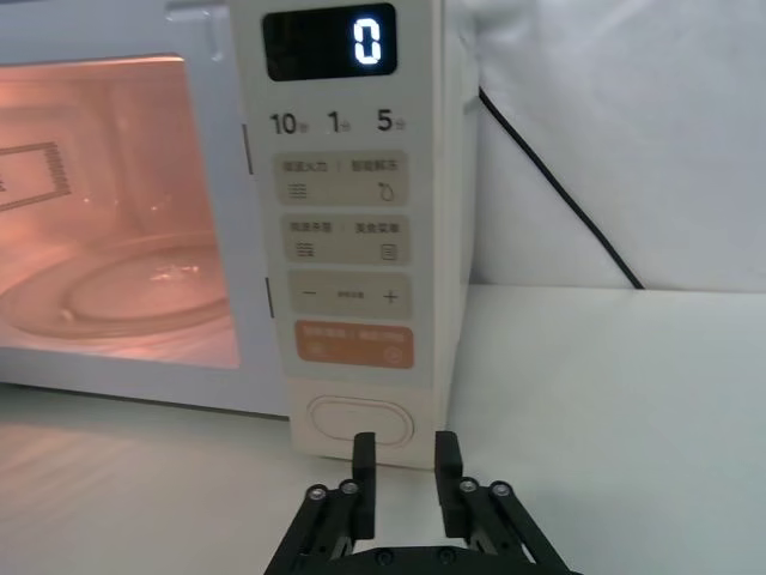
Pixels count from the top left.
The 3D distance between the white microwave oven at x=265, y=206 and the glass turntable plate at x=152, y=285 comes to 278 mm.
